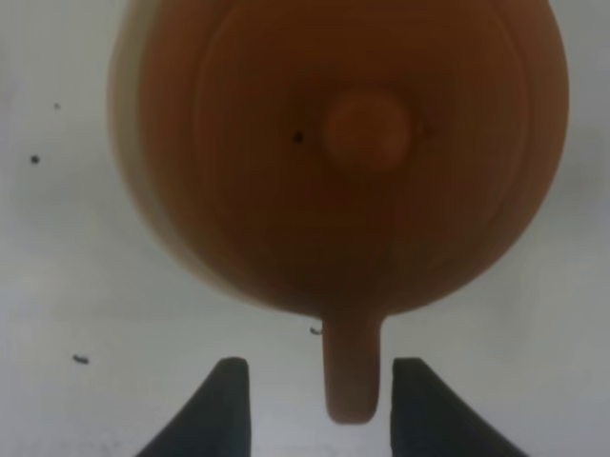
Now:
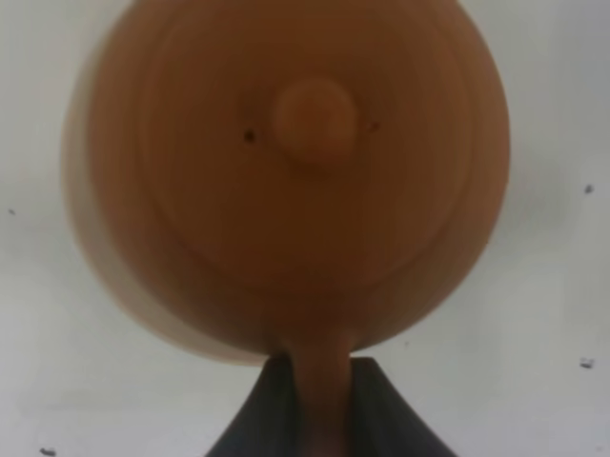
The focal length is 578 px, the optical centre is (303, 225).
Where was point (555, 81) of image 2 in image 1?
out of view
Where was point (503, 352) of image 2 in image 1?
[557, 292]
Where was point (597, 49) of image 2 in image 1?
out of view
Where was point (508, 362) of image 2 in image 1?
[561, 303]
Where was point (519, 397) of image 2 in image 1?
[568, 340]
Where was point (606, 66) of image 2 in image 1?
out of view
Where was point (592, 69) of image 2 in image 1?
out of view
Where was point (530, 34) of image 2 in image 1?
out of view
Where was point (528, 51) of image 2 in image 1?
out of view
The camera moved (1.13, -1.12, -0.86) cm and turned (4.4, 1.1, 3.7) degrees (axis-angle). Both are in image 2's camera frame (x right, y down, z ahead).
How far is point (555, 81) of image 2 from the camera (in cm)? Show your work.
Match in image 1: out of view, so can't triangulate
Depth ≈ 16.2 cm
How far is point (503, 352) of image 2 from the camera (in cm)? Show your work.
Match in image 1: (557, 292)
Lens distortion: small
Without the rotation = (557, 292) rotated by (-4.4, -1.1, -3.7) degrees = (552, 320)
Disparity in x = 552 − 503 = 49 px
Pixels from centre = 552 − 303 = 249 px
Depth = (focal length × move right − pixels from centre × move ahead) ÷ disparity = (578 × 1.13 − 249 × (-0.86)) ÷ 49 = (653.14 − (-214.14)) ÷ 49 = 867.28 ÷ 49 = 17.7 cm
